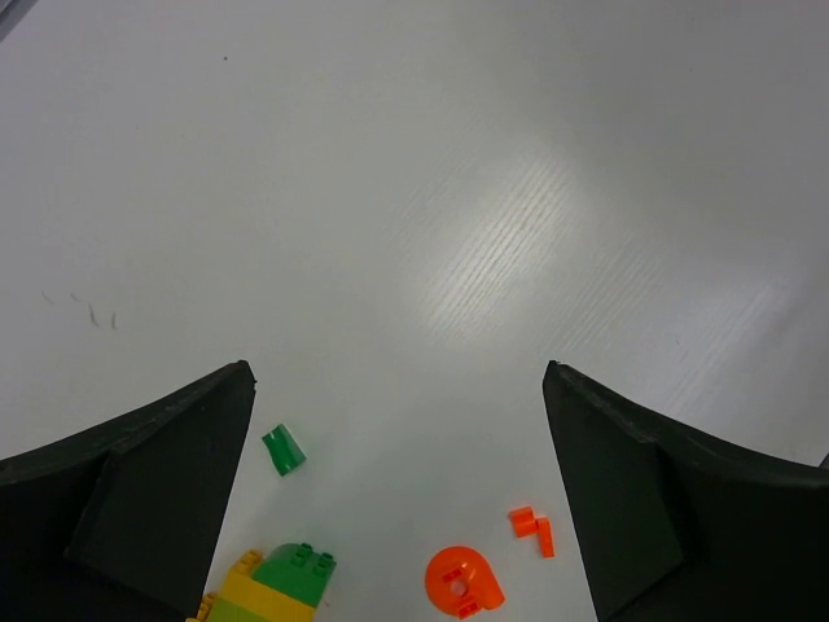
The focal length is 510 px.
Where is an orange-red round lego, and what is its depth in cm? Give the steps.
Location: (461, 583)
Edge pixels: (429, 597), (490, 569)
Size in pixels = sqrt((490 - 429)^2 + (597 - 569)^2) = 67 px
True size ≈ 4.7 cm
Distance from the camera = focal length * true size / size in pixels = 510 * 4.7 / 67 = 35.8 cm
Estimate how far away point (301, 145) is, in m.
0.389
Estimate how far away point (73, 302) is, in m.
0.384
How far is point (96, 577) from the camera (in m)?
0.078
